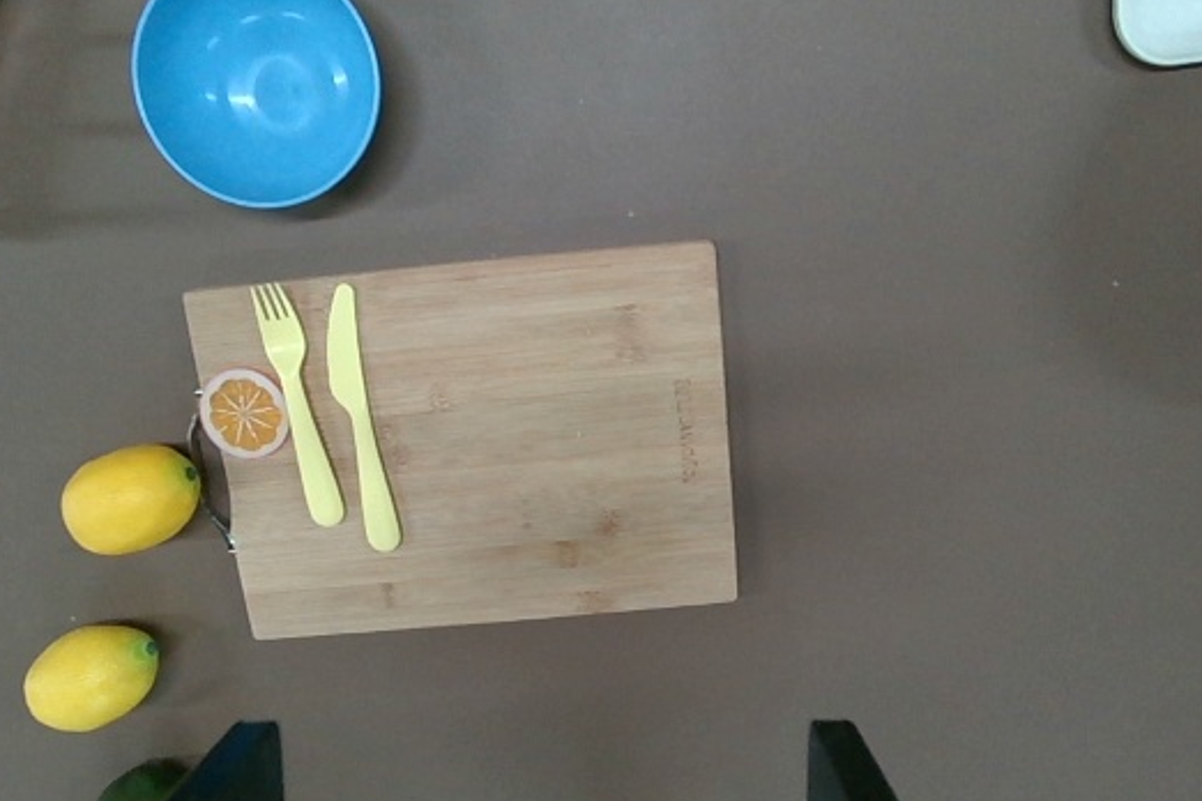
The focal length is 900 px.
If the orange at x=240, y=406 were dragged vertically to the bottom of the photo, would the bottom-right quarter contain it?
No
Which side of centre, right or left, is the only one the orange at x=240, y=406 is absent from?
Right
Photographed from the same distance, which would take up more pixels in the image, the orange at x=240, y=406 or the cutting board at x=546, y=387?
The cutting board
